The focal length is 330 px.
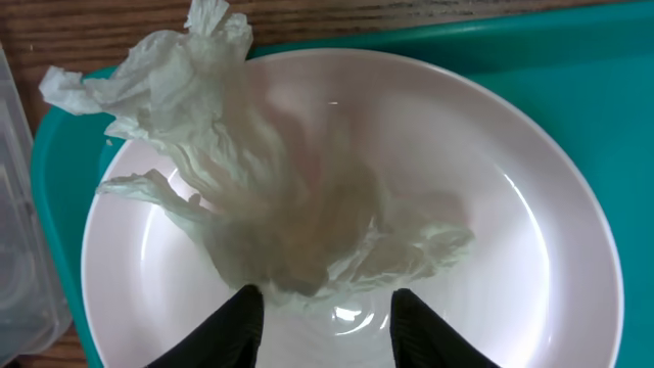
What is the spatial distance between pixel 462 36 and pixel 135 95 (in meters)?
0.091

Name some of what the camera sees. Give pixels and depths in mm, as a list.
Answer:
- large white round plate (531,235): 111 mm
- teal tray (613,61): 105 mm

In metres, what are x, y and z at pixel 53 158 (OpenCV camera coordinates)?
(-0.106, -0.010, 0.128)

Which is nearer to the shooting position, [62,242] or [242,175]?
[242,175]

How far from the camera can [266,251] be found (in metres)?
0.099

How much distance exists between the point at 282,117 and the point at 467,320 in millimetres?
105

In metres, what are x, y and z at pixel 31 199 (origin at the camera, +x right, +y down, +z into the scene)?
(-0.123, 0.006, 0.136)

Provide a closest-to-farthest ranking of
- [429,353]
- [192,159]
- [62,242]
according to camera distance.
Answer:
[429,353] < [192,159] < [62,242]

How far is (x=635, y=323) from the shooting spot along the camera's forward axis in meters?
0.128

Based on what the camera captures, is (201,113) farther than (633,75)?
No

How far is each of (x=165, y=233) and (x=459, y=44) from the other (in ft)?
0.412

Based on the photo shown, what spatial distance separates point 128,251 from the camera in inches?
5.12

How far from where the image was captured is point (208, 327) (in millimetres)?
68

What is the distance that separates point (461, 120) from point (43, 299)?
0.614 feet

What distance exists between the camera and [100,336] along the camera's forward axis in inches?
5.23

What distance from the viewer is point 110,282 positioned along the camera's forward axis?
0.131m

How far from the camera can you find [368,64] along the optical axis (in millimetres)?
94

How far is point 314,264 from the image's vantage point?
9.7cm
